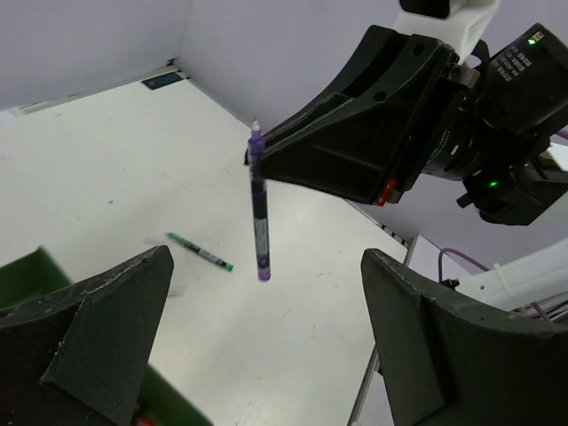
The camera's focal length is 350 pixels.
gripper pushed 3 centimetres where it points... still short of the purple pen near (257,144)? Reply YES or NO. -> YES.
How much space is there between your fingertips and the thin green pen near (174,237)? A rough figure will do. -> 0.43 metres.
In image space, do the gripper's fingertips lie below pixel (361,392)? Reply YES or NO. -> NO.
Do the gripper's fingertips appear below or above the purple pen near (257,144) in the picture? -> Below.
